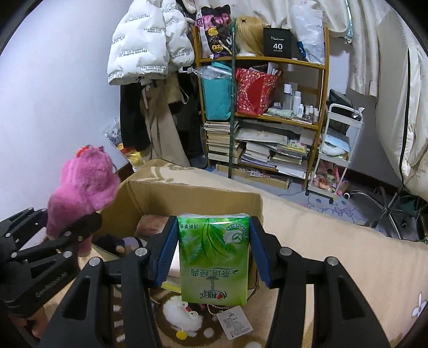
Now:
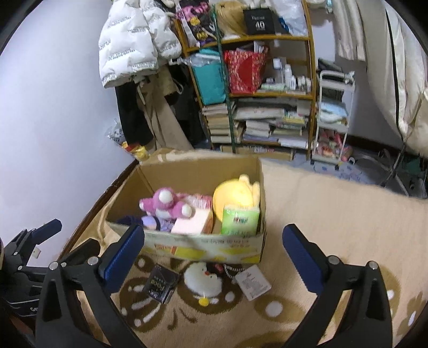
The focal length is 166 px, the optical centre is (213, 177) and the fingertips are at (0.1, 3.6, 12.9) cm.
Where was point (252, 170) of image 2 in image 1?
[251, 206]
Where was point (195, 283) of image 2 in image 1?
[174, 316]
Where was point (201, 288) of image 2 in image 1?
[180, 322]
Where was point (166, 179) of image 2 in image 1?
[156, 200]
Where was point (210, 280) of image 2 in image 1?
[191, 316]
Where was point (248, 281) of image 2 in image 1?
[229, 320]
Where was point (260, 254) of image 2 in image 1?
[247, 298]
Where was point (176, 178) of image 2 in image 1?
[167, 201]
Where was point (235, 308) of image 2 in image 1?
[213, 344]
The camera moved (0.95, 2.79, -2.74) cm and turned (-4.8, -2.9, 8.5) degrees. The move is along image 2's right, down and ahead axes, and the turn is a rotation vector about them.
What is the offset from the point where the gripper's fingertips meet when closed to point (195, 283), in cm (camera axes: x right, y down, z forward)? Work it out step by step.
In image 1: (174, 316)
Lens distortion: too large to triangulate
Depth by eye ≈ 20.2 cm
Right of the camera ≈ -2.6 cm
Down from the camera ≈ 15.2 cm
Offset = (right, down, depth) − fingertips = (-2.6, 15.2, 20.2) − (0.1, 3.6, 12.9) = (-2.7, 11.6, 7.3) cm
Between the fingers? no
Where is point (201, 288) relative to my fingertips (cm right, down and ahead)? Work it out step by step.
In image 1: (180, 322)
Lens distortion: too large to triangulate
Depth by eye ≈ 19.8 cm
Right of the camera ≈ -1.8 cm
Down from the camera ≈ 15.9 cm
Offset = (right, down, depth) − fingertips = (-1.8, 15.9, 19.8) − (0.1, 3.6, 12.9) = (-1.9, 12.3, 6.9) cm
Between the fingers? no
